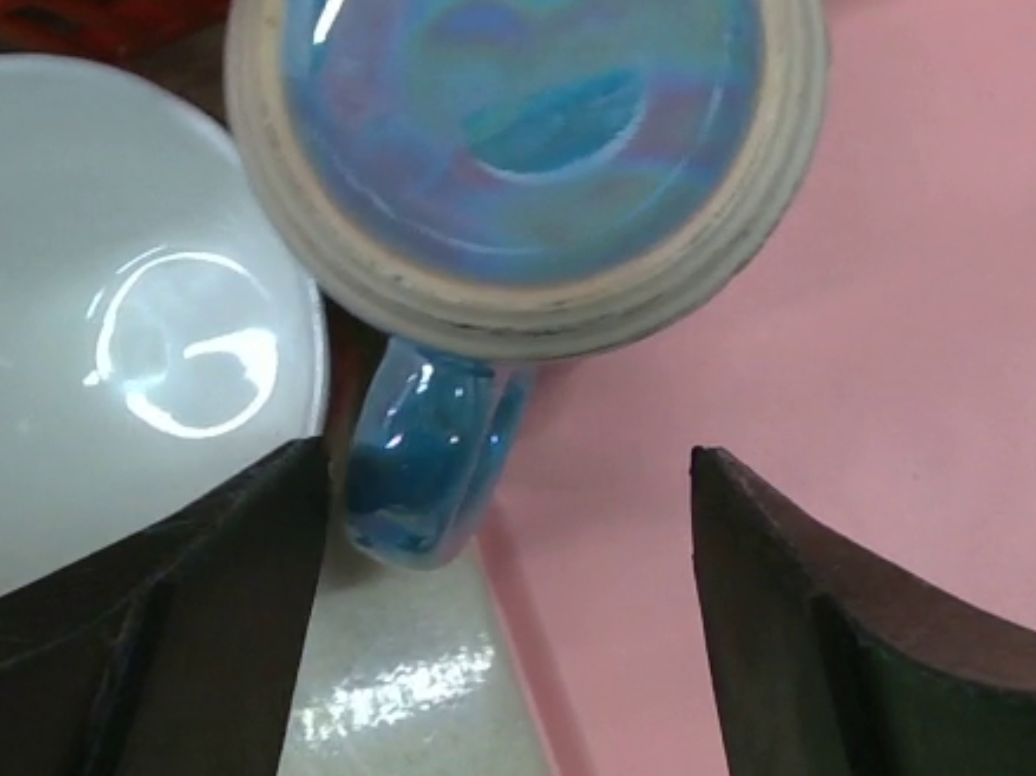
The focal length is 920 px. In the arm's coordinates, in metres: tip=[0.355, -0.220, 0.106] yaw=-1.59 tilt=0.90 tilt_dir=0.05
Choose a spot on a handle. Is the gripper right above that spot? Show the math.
Handle: pixel (440, 416)
Spot straight below the gripper: (507, 463)
Offset right in the picture ≈ -0.009 m
Offset up in the picture ≈ 0.008 m
Picture right, in the arm's axes = (cos(yaw), sin(yaw)) = (cos(-1.59), sin(-1.59)) = (-0.019, -1.000)
Picture up, in the arm's axes = (-sin(yaw), cos(yaw)) = (1.000, -0.019)
Move = offset right × picture right + offset up × picture up = -0.009 × (-0.019, -1.000) + 0.008 × (1.000, -0.019) = (0.008, 0.009) m
Goal = tip + move = (0.355, -0.220) + (0.008, 0.009) = (0.363, -0.211) m
Length of the move = √(0.008² + 0.009²) = 0.012 m
Lined up (within 0.02 m)? 0.012 < 0.02, so yes
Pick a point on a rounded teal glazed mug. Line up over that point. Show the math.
Rounded teal glazed mug: pixel (529, 34)
Spot straight below the gripper: (507, 463)
Offset right in the picture ≈ 0.006 m
Offset up in the picture ≈ 0.059 m
Picture right, in the arm's axes = (cos(yaw), sin(yaw)) = (cos(-1.59), sin(-1.59)) = (-0.019, -1.000)
Picture up, in the arm's axes = (-sin(yaw), cos(yaw)) = (1.000, -0.019)
Move = offset right × picture right + offset up × picture up = 0.006 × (-0.019, -1.000) + 0.059 × (1.000, -0.019) = (0.059, -0.007) m
Goal = tip + move = (0.355, -0.220) + (0.059, -0.007) = (0.414, -0.227) m
Length of the move = √(0.059² + (-0.007)²) = 0.059 m
Lined up before moving (within 0.02 m)? 0.059 ≥ 0.02, so no
